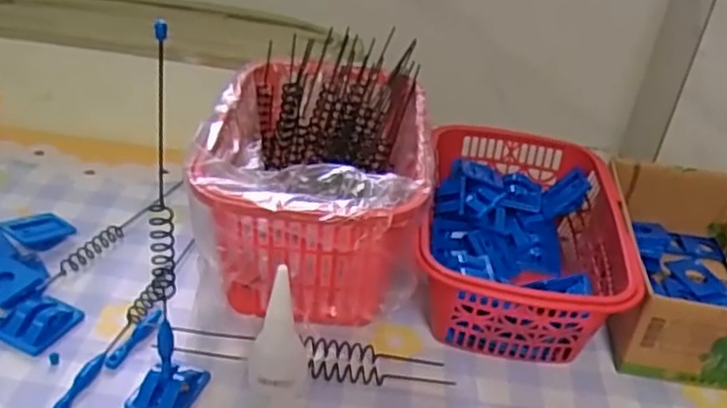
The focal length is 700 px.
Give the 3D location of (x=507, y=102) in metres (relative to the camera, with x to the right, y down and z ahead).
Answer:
(0.146, -0.104, 0.710)

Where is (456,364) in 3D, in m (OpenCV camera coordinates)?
(0.062, 0.108, 0.467)

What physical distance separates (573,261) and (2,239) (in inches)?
17.04

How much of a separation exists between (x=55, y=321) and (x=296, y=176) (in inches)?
7.25

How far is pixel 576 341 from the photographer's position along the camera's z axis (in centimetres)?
45.8

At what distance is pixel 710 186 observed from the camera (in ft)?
1.90

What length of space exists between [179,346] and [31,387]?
3.46 inches

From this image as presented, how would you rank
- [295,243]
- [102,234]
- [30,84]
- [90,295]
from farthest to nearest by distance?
[30,84] > [102,234] > [90,295] > [295,243]

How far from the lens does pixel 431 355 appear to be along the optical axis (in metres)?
0.47

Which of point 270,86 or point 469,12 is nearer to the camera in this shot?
point 270,86

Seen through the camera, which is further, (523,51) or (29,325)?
(523,51)

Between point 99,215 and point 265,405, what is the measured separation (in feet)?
0.77

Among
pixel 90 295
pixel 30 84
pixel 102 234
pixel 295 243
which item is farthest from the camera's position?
pixel 30 84

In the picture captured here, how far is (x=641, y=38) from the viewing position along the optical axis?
0.66 metres

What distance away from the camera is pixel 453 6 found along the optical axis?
26.65 inches

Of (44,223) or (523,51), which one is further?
(523,51)

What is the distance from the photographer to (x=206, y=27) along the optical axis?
0.64 m

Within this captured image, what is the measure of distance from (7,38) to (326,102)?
0.971 feet

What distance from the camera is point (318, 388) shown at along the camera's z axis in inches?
17.30

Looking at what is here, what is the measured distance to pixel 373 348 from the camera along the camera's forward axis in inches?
18.18

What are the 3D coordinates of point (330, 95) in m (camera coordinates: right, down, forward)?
(-0.027, -0.090, 0.582)

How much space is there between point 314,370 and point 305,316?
4.0 centimetres

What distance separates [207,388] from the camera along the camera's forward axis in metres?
0.43
